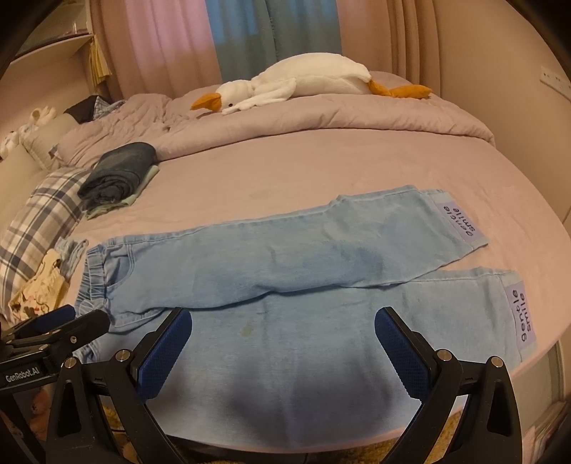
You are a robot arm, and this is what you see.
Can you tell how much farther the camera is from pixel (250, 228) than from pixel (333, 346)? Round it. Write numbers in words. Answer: five inches
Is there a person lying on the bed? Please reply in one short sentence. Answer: No, nobody is lying on the bed.
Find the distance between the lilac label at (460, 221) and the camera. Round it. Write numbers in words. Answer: eleven inches
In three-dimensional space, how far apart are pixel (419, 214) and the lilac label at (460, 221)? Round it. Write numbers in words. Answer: three inches
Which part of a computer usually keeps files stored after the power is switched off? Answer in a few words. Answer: The hard drive or SSD
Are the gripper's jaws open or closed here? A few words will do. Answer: They are open.
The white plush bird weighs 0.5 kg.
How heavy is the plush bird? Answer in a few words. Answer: 0.5 kg
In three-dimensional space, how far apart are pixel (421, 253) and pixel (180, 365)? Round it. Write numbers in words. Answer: thirteen inches
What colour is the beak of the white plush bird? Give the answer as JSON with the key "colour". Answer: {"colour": "orange"}
